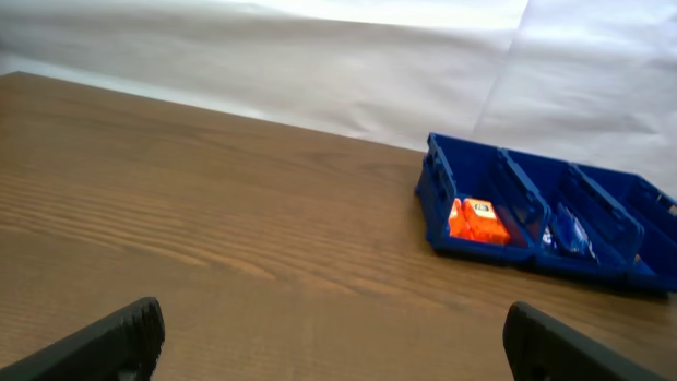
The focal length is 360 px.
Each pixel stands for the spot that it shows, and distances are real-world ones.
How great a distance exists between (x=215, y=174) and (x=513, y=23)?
0.462 metres

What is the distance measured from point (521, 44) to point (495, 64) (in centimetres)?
4.2

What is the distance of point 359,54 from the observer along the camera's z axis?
0.545m

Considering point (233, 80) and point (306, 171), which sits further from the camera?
point (233, 80)

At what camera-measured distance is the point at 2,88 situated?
52.7cm

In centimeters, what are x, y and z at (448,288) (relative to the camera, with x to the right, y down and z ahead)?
(10.9, 9.8, 35.4)

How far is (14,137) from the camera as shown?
16.77 inches

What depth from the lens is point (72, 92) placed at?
1.849ft

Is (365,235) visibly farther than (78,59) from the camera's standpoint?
No

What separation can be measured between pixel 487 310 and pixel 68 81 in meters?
0.736

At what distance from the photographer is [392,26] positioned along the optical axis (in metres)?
0.522

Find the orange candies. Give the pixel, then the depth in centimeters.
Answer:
(478, 217), 40.2 centimeters

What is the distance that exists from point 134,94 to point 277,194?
14.71 inches

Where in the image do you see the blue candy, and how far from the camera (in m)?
[562, 230], 0.408 m

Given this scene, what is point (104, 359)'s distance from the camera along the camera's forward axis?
0.075 m

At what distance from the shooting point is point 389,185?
1.674 feet

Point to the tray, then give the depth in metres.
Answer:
(438, 197), 0.404 metres

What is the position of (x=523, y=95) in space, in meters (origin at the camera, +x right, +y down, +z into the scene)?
(0.288, -0.148, 0.559)

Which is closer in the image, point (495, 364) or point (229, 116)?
point (495, 364)

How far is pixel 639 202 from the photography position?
0.467 m
